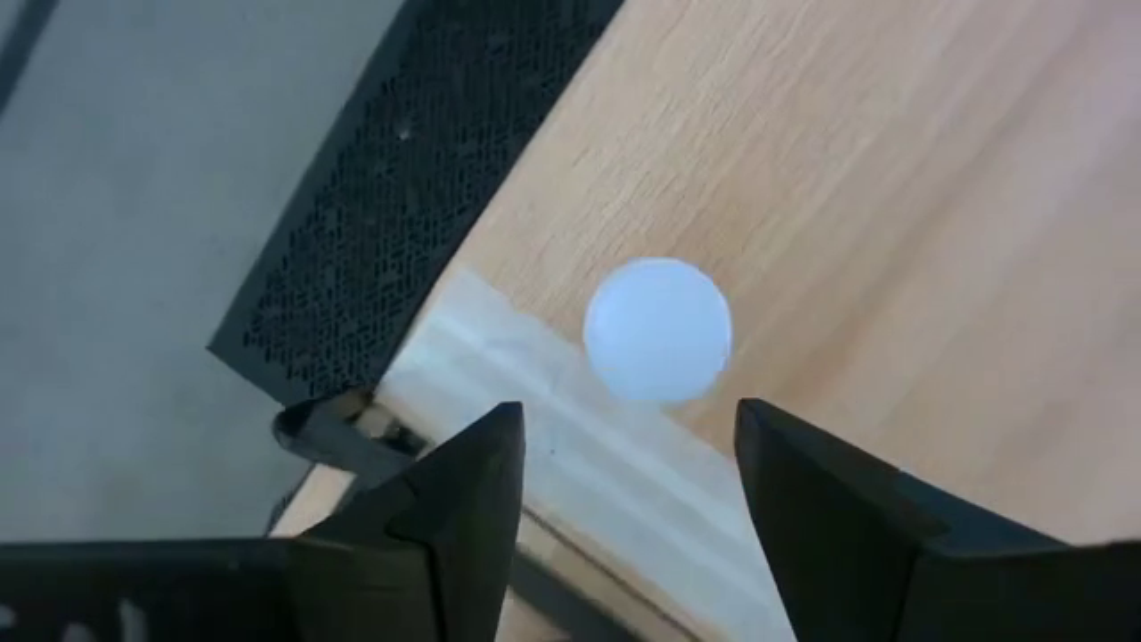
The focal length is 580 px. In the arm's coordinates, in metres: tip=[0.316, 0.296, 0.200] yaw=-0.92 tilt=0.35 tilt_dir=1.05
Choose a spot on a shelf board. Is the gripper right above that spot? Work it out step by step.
Shelf board: at (856, 213)
Where the gripper would land: (640, 386)
Gap right in the image ≈ 0.059 m
Gap up in the image ≈ 0.047 m
Image right, in the arm's axes = (cos(yaw), sin(yaw)) = (cos(-0.92), sin(-0.92)) = (0.606, -0.796)
Image up, in the arm's axes = (-sin(yaw), cos(yaw)) = (0.796, 0.606)
Move = gap right · image right + gap up · image up = 0.059 · (0.606, -0.796) + 0.047 · (0.796, 0.606) = (0.073, -0.018) m
Goal = tip + move = (0.316, 0.296) + (0.073, -0.018) = (0.389, 0.278) m
Length of the move = √(0.073² + (-0.018)²) = 0.075 m
Lined up (within 0.02 m)? 0.075 ≥ 0.02, so no
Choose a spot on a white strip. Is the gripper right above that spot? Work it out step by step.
White strip: at (589, 466)
Where the gripper would land: (640, 386)
Gap right in the image ≈ -0.015 m
Gap up in the image ≈ -0.025 m
Image right, in the arm's axes = (cos(yaw), sin(yaw)) = (cos(-0.92), sin(-0.92)) = (0.606, -0.796)
Image up, in the arm's axes = (-sin(yaw), cos(yaw)) = (0.796, 0.606)
Move = gap right · image right + gap up · image up = -0.015 · (0.606, -0.796) + (-0.025) · (0.796, 0.606) = (-0.029, -0.003) m
Goal = tip + move = (0.316, 0.296) + (-0.029, -0.003) = (0.287, 0.293) m
Length of the move = √((-0.029)² + (-0.003)²) = 0.029 m
Lined up (within 0.02 m)? 0.029 ≥ 0.02, so no
